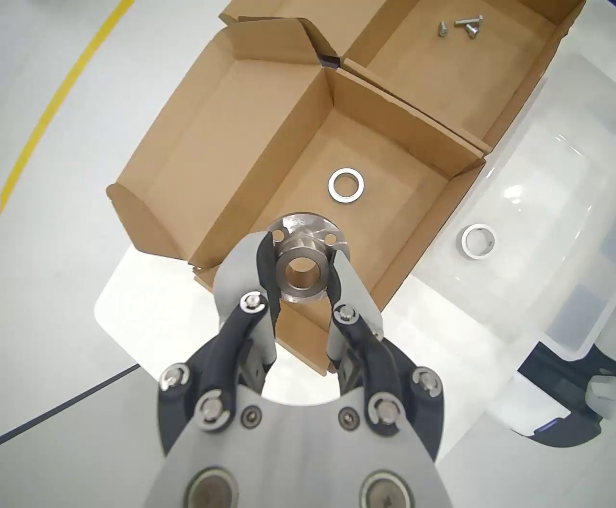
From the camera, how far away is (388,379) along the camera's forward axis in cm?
6.7

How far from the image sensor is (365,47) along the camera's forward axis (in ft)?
0.990

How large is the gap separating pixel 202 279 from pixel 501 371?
43.5cm

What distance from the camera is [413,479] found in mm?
48

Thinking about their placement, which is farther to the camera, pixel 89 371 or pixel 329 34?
pixel 89 371

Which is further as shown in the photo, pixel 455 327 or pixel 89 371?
pixel 89 371

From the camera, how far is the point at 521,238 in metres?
0.308

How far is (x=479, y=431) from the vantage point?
0.927m

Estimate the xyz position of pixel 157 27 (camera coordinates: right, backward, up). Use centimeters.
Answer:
(-78.0, -114.2, 125.3)

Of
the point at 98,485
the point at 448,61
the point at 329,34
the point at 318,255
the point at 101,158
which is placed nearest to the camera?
the point at 318,255

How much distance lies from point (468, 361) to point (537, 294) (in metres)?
0.137

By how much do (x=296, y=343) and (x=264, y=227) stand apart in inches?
6.91

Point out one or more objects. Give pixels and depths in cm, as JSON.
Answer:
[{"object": "metal flanged bushing", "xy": [303, 229], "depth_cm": 12.4}]

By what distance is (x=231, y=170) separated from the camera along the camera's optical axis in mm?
309

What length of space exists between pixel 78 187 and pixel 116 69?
689 millimetres

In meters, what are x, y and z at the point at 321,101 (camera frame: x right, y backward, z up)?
(0.029, -0.315, 0.217)

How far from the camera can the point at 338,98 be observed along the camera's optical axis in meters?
0.318

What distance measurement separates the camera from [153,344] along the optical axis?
37.6 cm
